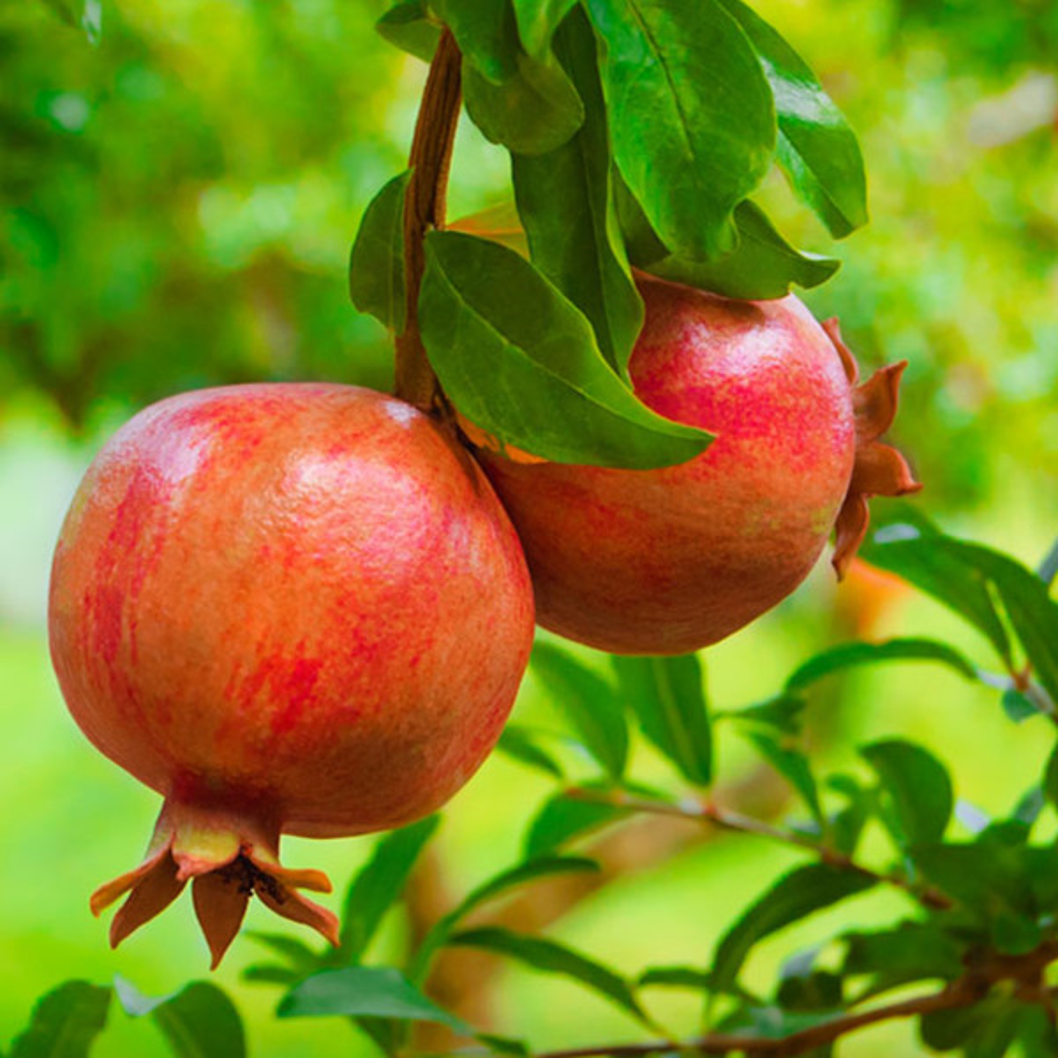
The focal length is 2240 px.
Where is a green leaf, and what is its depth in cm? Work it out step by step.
Location: (582, 210)
Endpoints: (561, 30), (621, 372)
Apparent size = √((621 - 561)² + (372 - 30)²) = 347 px
Physical size ≈ 6.3 cm
Distance from the camera = focal length · physical size / apparent size = 2240 · 6.3 / 347 = 40.7 cm
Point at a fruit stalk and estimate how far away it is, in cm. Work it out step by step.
Location: (427, 210)
Endpoints: (409, 401), (445, 30)
Apparent size = √((445 - 409)² + (401 - 30)²) = 373 px
Physical size ≈ 6.8 cm
Distance from the camera = focal length · physical size / apparent size = 2240 · 6.8 / 373 = 40.8 cm
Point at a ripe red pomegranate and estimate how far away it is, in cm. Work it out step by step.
Location: (284, 633)
Endpoints: (216, 961), (348, 390)
Apparent size = √((348 - 216)² + (961 - 390)²) = 586 px
Physical size ≈ 10.2 cm
Distance from the camera = focal length · physical size / apparent size = 2240 · 10.2 / 586 = 39.0 cm
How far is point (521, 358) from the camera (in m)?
0.397
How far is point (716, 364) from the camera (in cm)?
42.0
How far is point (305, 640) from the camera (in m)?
0.380
